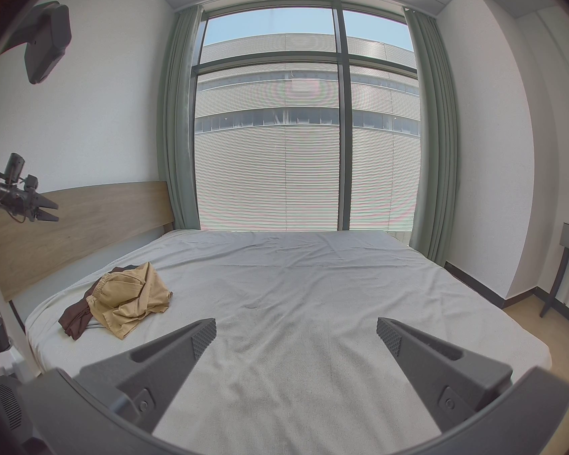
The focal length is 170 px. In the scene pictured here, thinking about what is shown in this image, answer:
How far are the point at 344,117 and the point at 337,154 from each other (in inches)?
12.96

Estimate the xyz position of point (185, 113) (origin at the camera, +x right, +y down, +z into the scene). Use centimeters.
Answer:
(-89.8, -102.4, 128.7)

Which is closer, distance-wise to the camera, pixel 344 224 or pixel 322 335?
pixel 322 335

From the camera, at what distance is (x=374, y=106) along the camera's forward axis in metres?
1.270

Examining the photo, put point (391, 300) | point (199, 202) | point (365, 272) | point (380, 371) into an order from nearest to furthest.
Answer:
point (380, 371)
point (391, 300)
point (365, 272)
point (199, 202)

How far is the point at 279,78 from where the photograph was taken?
134.3 centimetres

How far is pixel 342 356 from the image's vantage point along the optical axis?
13.07 inches

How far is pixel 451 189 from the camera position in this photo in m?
1.142

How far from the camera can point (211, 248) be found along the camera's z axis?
3.499 feet

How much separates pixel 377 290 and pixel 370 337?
0.248 metres

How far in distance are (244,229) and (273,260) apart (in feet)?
2.735

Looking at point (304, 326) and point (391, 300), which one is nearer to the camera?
point (304, 326)

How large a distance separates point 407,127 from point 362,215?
97.0cm

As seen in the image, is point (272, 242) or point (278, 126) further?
point (278, 126)

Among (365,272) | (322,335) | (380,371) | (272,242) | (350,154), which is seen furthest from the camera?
(350,154)

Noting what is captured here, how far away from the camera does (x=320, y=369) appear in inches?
12.14

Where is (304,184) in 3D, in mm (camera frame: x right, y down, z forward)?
(180, -387, 1545)

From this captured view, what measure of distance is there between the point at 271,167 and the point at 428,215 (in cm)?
148.8

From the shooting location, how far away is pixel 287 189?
155.9 cm

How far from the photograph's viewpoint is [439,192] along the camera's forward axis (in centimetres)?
118.6

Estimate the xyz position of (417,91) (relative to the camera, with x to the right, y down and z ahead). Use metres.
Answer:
(1.312, -1.387, 1.173)

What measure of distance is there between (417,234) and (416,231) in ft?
0.101

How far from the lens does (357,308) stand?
49.5 centimetres
